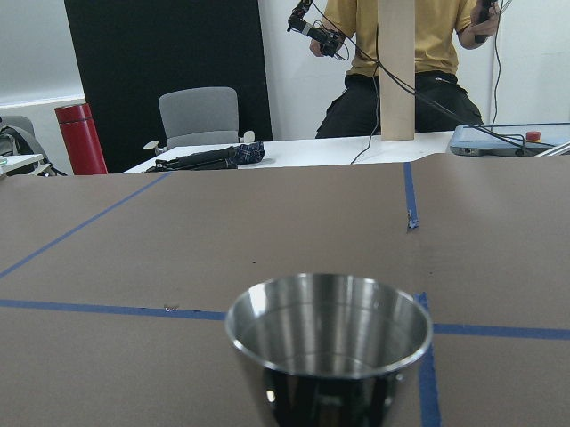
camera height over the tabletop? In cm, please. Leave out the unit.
18.2

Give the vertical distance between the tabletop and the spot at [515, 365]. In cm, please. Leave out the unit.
0.0

